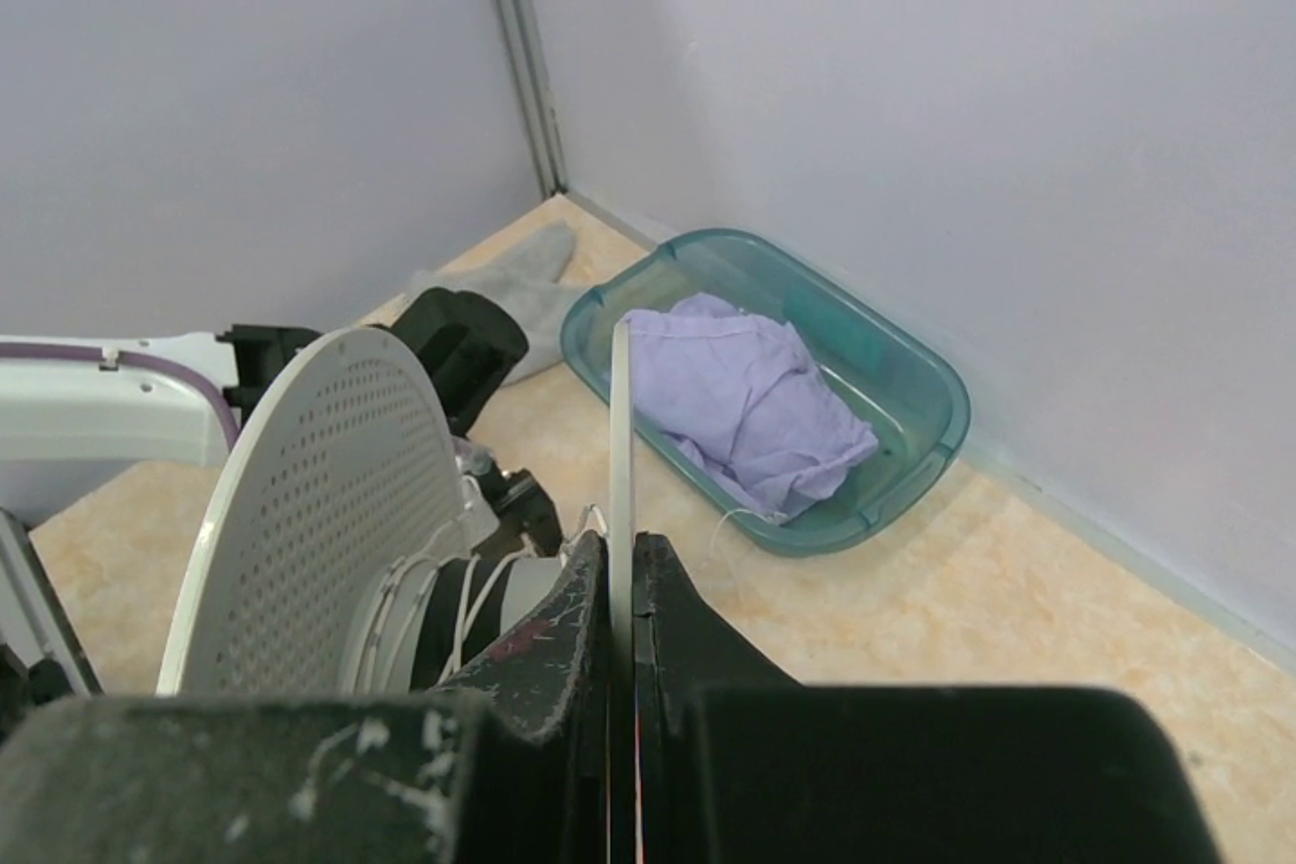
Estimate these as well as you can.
Is the 0.36 meters opening of the gripper too small for the purple cloth at pixel (729, 387)? (Y/N) N
Going by the image alone, is the purple cloth at pixel (729, 387) on the right or the left of the grey cloth at pixel (512, 279)? right
left or right: which way does the purple cloth at pixel (729, 387) go to reach the perforated flange? left
When the perforated flange is moved over to the purple cloth at pixel (729, 387), does it end up farther from the camera or closer to it? farther
Which way, up or down in the image, would the grey cloth at pixel (512, 279) have to slide to end up at the perforated flange? down
